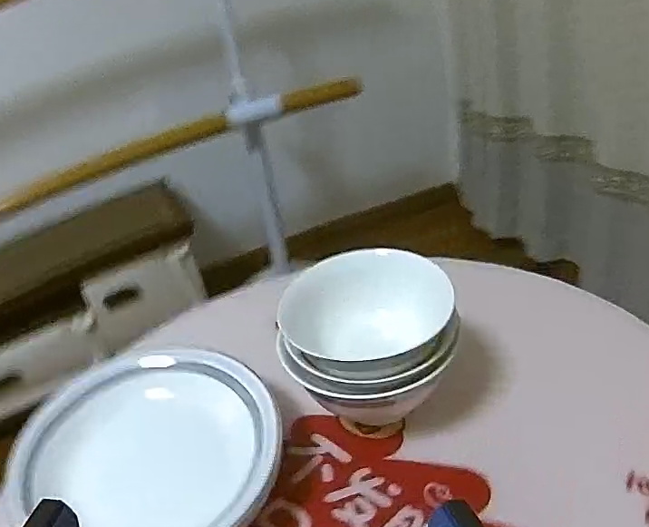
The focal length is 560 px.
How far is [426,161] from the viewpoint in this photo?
1908 mm

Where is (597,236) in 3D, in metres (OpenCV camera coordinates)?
(0.720, -0.094, 1.355)

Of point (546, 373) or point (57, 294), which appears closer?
point (546, 373)

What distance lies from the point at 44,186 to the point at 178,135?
12.42 inches

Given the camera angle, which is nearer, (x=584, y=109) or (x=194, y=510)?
(x=194, y=510)

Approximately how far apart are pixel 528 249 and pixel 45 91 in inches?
55.91

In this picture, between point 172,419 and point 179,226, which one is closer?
point 172,419

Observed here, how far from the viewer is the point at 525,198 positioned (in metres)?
1.578

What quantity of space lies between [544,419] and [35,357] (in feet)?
4.052

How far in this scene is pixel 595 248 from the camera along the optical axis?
54.21 inches

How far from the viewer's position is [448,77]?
1764 mm

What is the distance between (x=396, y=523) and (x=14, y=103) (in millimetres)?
1354

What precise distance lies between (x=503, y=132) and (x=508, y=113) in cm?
6.0

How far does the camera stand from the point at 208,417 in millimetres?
384

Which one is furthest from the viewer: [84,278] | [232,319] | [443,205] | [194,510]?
[443,205]

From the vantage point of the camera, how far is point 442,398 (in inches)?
16.02

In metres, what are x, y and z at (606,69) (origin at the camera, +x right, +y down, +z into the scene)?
(0.653, -0.463, 1.120)

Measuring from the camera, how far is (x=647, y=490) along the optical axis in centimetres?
29.6

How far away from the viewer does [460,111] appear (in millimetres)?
1704

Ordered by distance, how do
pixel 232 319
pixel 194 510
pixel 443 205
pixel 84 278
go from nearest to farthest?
pixel 194 510, pixel 232 319, pixel 84 278, pixel 443 205

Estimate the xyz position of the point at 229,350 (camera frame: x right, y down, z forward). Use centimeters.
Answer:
(-8.3, 7.6, 48.6)

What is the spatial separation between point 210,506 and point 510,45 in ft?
4.625

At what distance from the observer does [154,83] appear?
54.19 inches
